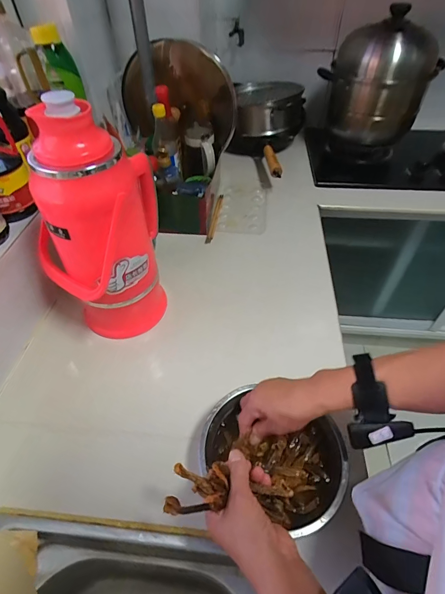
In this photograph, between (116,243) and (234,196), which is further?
(234,196)

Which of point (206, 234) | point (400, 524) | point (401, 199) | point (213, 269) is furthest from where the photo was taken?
point (401, 199)

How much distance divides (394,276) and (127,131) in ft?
3.260

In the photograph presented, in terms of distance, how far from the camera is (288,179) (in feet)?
2.957

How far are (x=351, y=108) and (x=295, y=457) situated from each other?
0.921m

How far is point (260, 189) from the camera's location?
980 mm

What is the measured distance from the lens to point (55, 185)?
0.434m

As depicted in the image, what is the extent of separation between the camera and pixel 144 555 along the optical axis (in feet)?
1.408

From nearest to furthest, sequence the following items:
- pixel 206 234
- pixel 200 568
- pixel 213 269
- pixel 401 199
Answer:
pixel 200 568
pixel 213 269
pixel 206 234
pixel 401 199

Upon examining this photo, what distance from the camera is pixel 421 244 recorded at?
43.01 inches

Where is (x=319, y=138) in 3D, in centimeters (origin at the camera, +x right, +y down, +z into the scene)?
(31.5, -51.3, 108.4)

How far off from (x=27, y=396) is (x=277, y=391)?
421mm

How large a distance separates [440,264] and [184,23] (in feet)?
3.562

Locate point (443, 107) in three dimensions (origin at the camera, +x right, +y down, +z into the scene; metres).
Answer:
(0.681, -0.583, 1.031)

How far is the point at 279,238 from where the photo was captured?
2.712 ft

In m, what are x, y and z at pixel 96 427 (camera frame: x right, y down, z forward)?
(-0.204, 0.211, 0.542)

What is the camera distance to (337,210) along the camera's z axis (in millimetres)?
953

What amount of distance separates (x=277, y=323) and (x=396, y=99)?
2.404ft

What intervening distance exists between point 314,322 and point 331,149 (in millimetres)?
712

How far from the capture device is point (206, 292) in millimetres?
736

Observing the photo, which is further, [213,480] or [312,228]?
[312,228]

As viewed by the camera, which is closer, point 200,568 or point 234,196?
point 200,568

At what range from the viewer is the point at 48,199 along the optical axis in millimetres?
446
